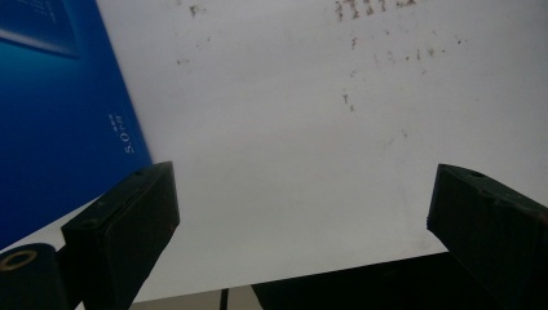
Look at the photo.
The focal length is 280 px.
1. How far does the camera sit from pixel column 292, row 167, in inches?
10.0 in or so.
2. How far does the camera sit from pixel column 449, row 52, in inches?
8.9 in or so.
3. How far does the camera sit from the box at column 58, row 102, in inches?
6.6 in or so.
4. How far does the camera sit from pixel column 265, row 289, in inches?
15.5 in or so.
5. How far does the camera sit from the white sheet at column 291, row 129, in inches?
9.7 in or so.
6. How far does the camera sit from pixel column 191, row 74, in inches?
9.4 in or so.
